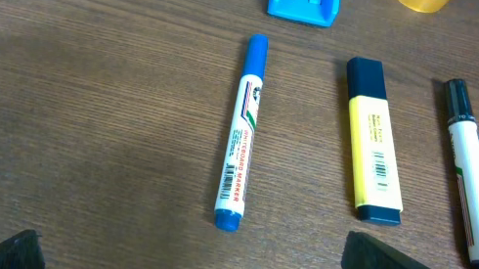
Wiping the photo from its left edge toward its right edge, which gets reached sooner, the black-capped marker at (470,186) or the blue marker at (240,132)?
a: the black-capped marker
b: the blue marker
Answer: b
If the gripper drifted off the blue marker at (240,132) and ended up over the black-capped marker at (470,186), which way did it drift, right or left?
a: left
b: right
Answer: b
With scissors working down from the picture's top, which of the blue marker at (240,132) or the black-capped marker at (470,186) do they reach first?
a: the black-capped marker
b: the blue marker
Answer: b
